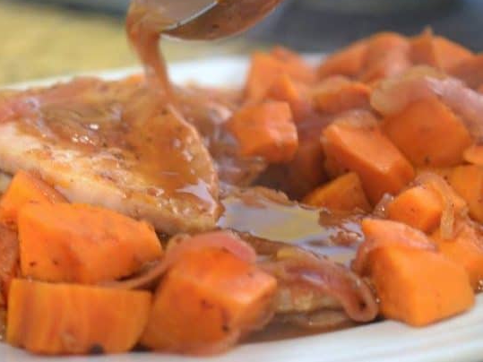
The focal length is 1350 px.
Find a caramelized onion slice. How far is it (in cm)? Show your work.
Location: (188, 246)
Endpoints: (104, 284), (238, 237)
Apparent size = √((238 - 104)² + (284 - 237)²) = 142 px
Physical size ≈ 4.2 cm
Depth = focal length · physical size / apparent size = 1350 · 4.2 / 142 = 39.9 cm
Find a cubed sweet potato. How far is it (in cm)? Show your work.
Location: (83, 243)
Endpoints: (19, 239), (160, 248)
Apparent size = √((160 - 19)² + (248 - 239)²) = 141 px
Physical size ≈ 4.2 cm
Depth = focal length · physical size / apparent size = 1350 · 4.2 / 141 = 40.2 cm
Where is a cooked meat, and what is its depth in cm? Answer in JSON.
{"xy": [92, 148], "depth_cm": 44.8}
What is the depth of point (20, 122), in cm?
45.6
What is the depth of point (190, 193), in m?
0.43
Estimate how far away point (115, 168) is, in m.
0.44
